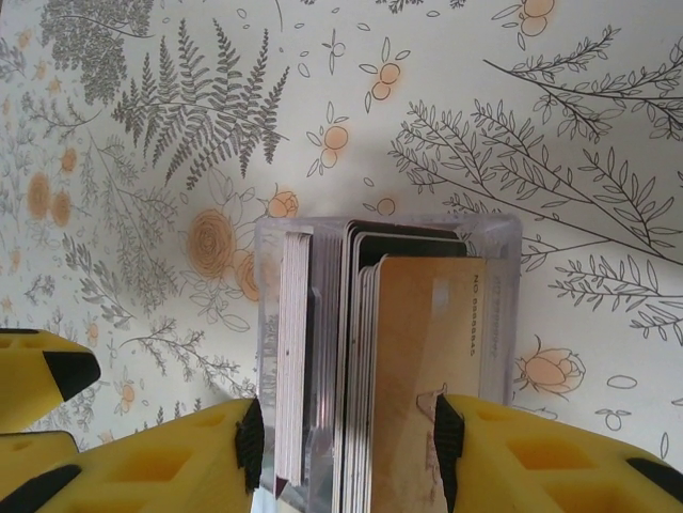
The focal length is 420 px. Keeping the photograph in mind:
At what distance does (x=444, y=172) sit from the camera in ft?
0.56

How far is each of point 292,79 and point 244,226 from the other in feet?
0.26

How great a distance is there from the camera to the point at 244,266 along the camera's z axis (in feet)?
0.75

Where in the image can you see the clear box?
[502,321]

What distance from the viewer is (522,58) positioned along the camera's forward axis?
0.508ft

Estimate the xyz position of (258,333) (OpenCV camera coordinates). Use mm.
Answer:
(-46, 42, 223)

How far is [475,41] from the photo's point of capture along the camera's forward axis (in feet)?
0.54

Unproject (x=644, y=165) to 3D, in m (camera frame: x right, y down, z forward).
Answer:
(0.099, -0.030, 0.136)

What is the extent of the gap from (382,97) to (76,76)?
27.2cm

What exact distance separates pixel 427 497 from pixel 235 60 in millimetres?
228

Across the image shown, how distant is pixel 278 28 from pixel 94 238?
204 mm

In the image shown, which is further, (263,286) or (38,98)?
(38,98)

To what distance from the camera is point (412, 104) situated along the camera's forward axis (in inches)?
6.99

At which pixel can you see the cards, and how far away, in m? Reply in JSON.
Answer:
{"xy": [427, 342], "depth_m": 0.103}

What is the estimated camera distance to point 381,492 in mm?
96

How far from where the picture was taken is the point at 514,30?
0.512 ft

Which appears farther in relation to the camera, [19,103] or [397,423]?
[19,103]

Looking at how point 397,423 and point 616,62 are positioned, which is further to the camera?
point 616,62

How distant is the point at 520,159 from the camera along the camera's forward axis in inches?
6.12
